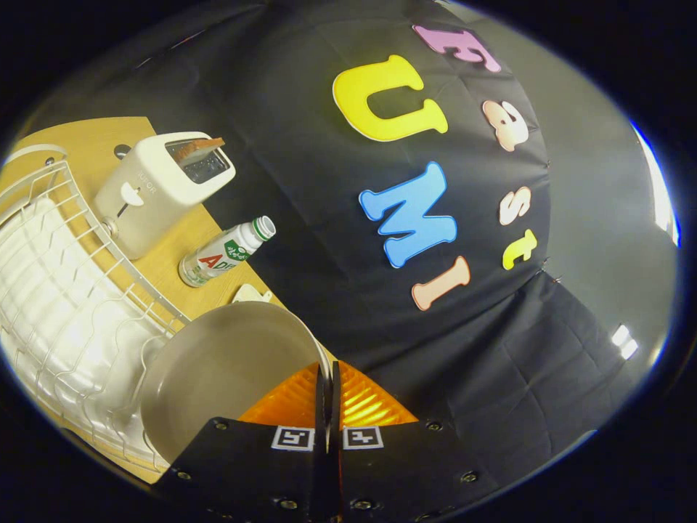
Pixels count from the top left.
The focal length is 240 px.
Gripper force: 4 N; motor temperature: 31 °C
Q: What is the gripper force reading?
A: The gripper force reading is 4 N.
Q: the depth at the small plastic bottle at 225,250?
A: 306 mm
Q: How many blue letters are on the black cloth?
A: Just one.
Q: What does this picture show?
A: A fisheye view from a gripper shows a wooden table with kitchen items on it beside a black cloth decorated with colourful letters.
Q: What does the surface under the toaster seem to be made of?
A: It seems to be made of light-coloured wood.
